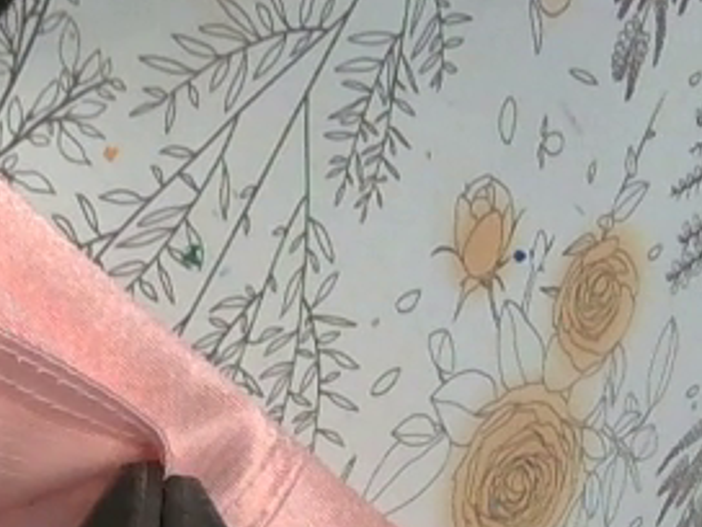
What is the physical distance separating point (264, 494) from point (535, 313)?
0.076m

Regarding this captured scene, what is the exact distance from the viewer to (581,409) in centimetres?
23.1

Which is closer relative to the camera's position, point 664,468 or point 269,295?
point 269,295

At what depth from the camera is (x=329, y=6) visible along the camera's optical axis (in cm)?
17.2

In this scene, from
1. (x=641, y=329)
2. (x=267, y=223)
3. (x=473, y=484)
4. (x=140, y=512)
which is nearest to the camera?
(x=140, y=512)

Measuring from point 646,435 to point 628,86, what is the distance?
0.264 ft

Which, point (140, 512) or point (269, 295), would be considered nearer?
point (140, 512)

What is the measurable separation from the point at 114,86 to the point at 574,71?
0.100m

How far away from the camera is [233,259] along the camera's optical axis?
16.6cm

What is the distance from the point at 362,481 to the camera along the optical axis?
192mm

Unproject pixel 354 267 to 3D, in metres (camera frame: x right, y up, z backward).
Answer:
(0.000, -0.001, -0.184)

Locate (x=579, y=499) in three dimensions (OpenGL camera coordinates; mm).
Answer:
(51, -54, -236)

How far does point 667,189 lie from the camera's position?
9.36 inches

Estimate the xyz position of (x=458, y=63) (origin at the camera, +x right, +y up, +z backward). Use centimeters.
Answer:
(1.8, 3.5, -19.3)

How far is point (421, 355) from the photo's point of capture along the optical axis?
0.648 feet

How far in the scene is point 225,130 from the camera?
163 millimetres

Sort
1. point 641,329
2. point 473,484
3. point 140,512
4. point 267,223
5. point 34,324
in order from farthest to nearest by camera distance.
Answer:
point 641,329 → point 473,484 → point 267,223 → point 34,324 → point 140,512

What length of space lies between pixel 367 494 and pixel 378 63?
0.259 ft

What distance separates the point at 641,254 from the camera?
23.5 cm

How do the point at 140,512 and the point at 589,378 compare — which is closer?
the point at 140,512

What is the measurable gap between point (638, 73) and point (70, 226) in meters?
0.130

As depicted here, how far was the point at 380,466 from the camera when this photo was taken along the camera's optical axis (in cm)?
19.4

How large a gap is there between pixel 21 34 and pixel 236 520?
3.23 inches
